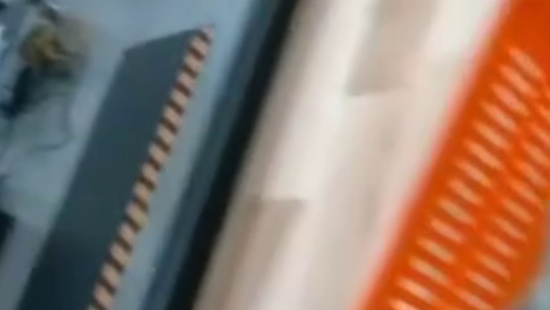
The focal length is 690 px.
Input: Quick one: depth of point (90, 194)? Reply in plain English.
Output: Depth: 2.251 metres.
Input: Check: point (540, 98) nearer than 0.29 metres to camera? True or false?
Output: true
Input: I'd like to know which is nearer the camera: point (158, 1) or point (313, 255). Reply in plain English.
Output: Looks like point (313, 255).
Input: What's the z-distance of point (398, 69) from the camera? Reply in plain English.
Output: Somewhere near 0.325 metres.
Input: How far off is point (272, 147) from whoever took this picture? Reply in plain English.
Output: 0.359 metres or so.
Input: Guess how far point (323, 279) is from the lens. Reply in plain English.
Output: About 0.292 metres.
